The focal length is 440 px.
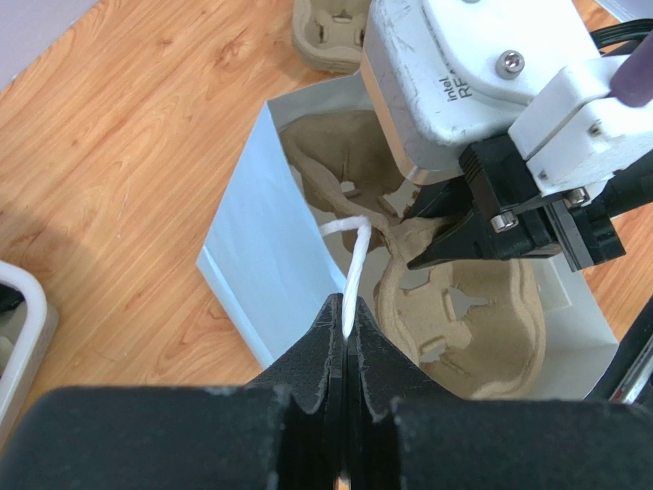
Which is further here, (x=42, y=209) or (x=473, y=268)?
(x=42, y=209)

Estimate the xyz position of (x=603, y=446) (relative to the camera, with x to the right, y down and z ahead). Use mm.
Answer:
(19, 14, 29)

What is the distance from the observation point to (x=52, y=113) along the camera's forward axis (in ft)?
1.614

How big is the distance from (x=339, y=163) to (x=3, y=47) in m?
0.412

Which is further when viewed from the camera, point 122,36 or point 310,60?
point 122,36

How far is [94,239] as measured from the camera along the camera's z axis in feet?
1.561

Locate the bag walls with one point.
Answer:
[255, 256]

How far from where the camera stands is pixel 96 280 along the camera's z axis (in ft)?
1.543

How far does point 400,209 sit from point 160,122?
0.330 meters

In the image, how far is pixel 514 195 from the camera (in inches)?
5.35

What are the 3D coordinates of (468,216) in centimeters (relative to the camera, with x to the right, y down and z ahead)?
(6.0, -1.2, 18.3)

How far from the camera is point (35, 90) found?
49.5 centimetres

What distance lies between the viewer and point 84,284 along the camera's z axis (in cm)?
46.9

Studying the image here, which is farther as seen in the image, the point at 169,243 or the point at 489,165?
the point at 169,243

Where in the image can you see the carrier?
(464,317)

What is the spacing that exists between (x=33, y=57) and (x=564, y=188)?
0.569m

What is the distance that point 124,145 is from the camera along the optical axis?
49.1 centimetres

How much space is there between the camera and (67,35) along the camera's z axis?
504mm

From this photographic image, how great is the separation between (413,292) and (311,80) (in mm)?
340
